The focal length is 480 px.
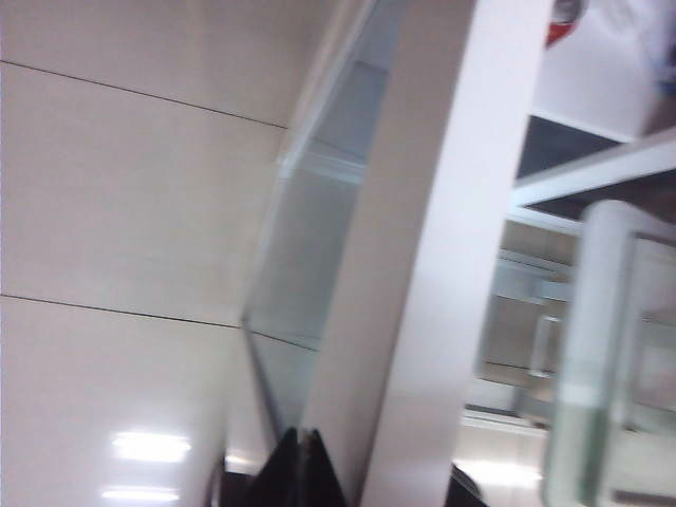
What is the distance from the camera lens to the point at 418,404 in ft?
0.29

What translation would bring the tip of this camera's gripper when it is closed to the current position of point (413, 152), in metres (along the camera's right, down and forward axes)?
(0.023, -0.059, 0.005)

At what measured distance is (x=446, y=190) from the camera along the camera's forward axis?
8.8 centimetres

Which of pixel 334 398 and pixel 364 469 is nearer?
pixel 364 469

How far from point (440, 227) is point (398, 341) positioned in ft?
0.07

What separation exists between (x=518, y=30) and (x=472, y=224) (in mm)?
38

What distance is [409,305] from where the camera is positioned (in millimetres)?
86

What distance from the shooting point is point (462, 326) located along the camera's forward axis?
9.0 cm

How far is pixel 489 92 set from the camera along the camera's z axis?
3.55 inches

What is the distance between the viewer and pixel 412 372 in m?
0.09

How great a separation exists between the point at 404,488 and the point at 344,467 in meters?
0.01

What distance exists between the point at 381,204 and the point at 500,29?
0.04 meters

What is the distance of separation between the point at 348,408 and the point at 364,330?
1.6 centimetres

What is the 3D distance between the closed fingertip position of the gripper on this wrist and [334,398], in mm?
16

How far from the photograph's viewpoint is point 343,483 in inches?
3.47

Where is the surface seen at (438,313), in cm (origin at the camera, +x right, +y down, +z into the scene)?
(1.7, 1.1, 8.8)

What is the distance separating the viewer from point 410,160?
0.331ft

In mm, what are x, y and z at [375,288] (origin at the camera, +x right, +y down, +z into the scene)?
(6, 7, 102)

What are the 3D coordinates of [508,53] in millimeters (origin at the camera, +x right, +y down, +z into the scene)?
(31, -38, 91)

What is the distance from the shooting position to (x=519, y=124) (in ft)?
0.30
